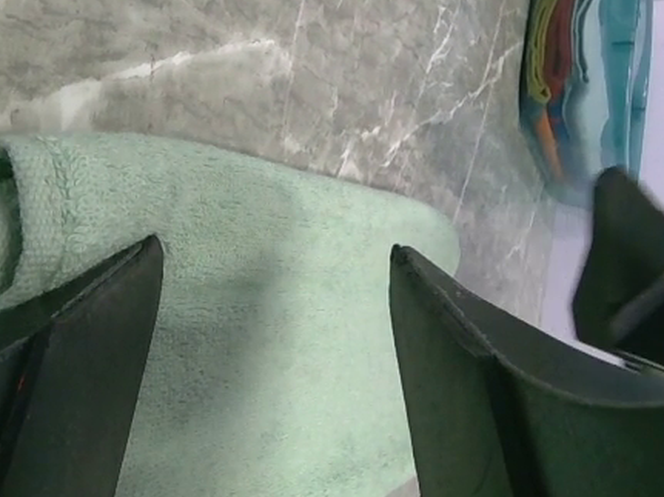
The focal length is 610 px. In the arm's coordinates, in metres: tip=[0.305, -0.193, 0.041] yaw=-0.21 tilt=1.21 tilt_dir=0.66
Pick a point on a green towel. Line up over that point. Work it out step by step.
Green towel: pixel (270, 433)
Spot straight below the gripper: (201, 246)
Error right in the picture ≈ 0.031 m
Error up in the picture ≈ -0.065 m
Picture right, in the arm's axes = (cos(yaw), sin(yaw)) = (cos(-0.21), sin(-0.21)) = (0.978, -0.208)
Picture up, in the arm's axes = (-sin(yaw), cos(yaw)) = (0.208, 0.978)
Move = error right × picture right + error up × picture up = 0.031 × (0.978, -0.208) + (-0.065) × (0.208, 0.978) = (0.017, -0.070) m
Target = tip + move = (0.305, -0.193) + (0.017, -0.070) = (0.322, -0.263) m
Distance to move = √(0.017² + (-0.070)²) = 0.072 m
Lined up before moving (within 0.02 m)? 0.072 ≥ 0.02, so no
